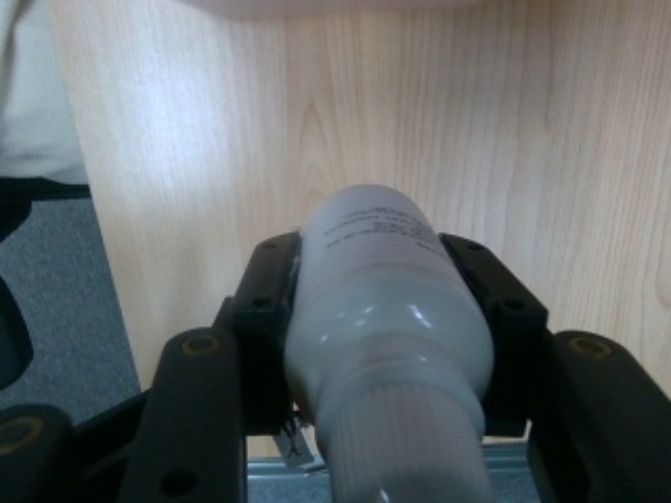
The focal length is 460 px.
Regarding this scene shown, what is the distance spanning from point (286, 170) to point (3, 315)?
195 millimetres

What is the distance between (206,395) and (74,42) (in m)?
0.231

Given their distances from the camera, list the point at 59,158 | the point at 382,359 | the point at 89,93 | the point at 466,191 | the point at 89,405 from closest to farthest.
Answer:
the point at 382,359 < the point at 89,93 < the point at 466,191 < the point at 59,158 < the point at 89,405

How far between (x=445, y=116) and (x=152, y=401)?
8.85 inches

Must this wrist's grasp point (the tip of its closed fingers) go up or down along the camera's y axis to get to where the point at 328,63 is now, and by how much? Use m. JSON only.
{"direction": "up", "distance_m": 0.102}

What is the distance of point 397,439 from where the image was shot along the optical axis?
2.16 inches

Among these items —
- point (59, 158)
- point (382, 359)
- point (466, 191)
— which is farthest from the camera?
point (59, 158)

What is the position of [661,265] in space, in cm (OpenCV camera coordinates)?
(20.5, 0.9, 29.0)

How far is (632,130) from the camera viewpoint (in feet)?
0.840

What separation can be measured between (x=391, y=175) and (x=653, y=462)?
216 mm

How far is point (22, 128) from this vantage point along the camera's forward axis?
27.7 centimetres

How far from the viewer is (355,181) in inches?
10.13

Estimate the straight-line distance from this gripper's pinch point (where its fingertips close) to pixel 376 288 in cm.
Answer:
4.3

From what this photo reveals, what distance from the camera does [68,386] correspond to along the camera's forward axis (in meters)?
1.017

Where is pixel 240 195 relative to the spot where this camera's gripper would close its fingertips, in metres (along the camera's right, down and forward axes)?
(-0.059, -0.038, 0.143)

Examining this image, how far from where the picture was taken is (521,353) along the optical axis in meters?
0.077

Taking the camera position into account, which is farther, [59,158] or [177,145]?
[59,158]

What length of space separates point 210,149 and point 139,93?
45 mm

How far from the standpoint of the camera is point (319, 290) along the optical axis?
74 millimetres

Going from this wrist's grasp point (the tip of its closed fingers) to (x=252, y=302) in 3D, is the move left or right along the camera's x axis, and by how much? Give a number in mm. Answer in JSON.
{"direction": "left", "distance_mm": 20}

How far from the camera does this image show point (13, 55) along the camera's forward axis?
0.829 feet

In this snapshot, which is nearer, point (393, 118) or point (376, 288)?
point (376, 288)

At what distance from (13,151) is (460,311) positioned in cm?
32.8

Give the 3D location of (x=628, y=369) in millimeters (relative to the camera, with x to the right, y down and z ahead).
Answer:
(42, 17, 67)

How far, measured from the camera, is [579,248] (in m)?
0.283

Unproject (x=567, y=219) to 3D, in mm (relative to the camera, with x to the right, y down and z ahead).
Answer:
(138, -19, 274)
